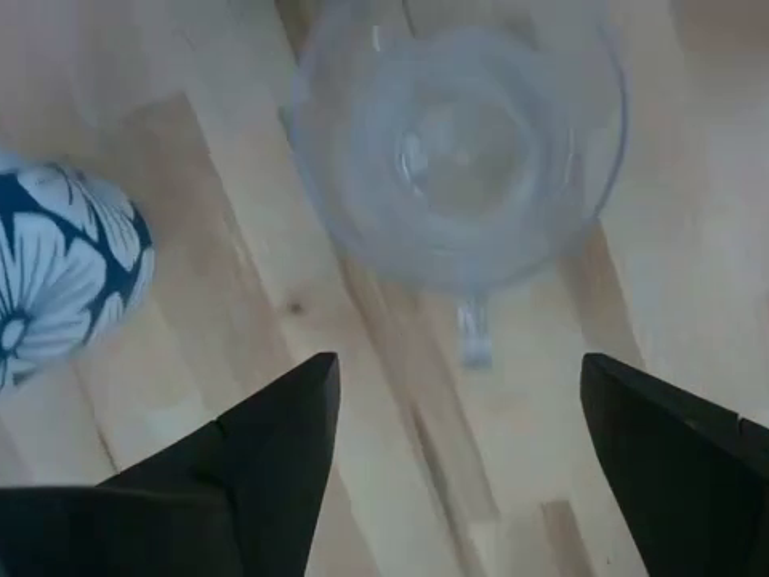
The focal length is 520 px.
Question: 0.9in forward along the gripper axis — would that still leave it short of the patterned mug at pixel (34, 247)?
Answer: yep

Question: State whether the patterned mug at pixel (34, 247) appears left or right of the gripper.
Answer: Left, I think.

